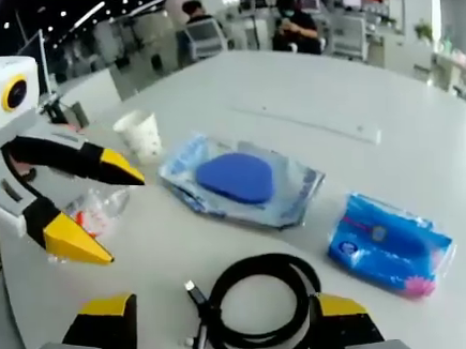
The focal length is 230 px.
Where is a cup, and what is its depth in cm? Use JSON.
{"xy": [140, 136], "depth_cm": 32.5}
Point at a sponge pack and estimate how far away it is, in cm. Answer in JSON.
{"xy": [241, 181], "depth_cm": 28.3}
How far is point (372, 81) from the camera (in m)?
0.504
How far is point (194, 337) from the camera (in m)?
0.166
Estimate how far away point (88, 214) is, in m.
0.248
